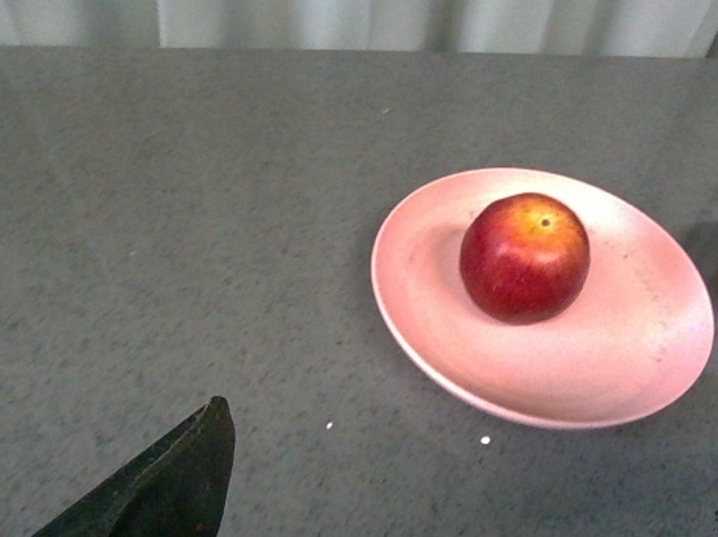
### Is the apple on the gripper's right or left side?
right

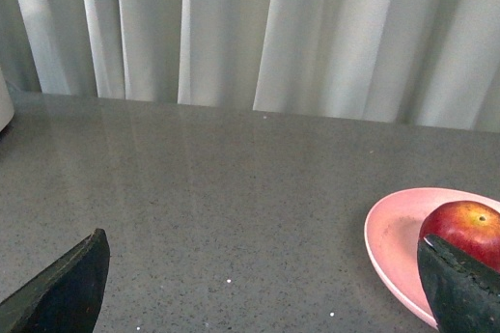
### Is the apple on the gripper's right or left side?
right

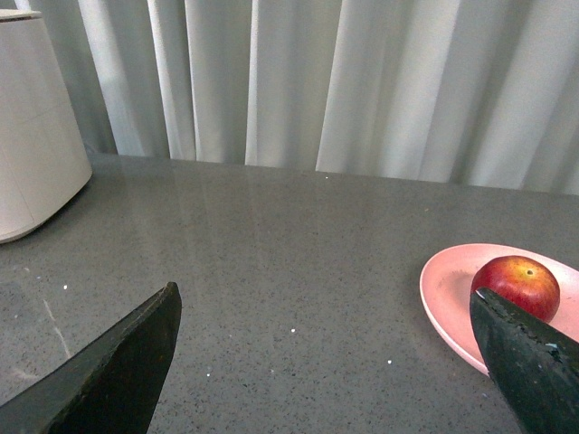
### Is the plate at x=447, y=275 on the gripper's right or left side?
right

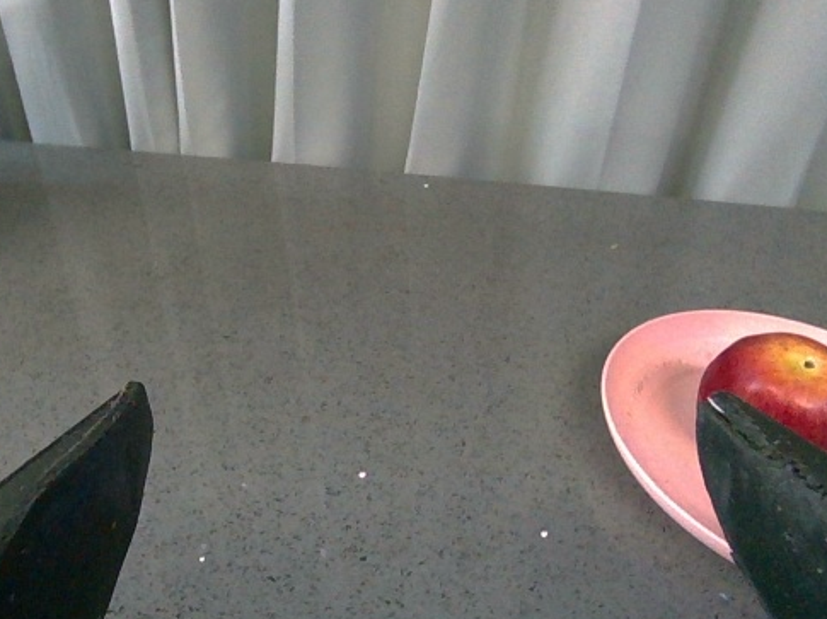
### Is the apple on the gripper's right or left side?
right

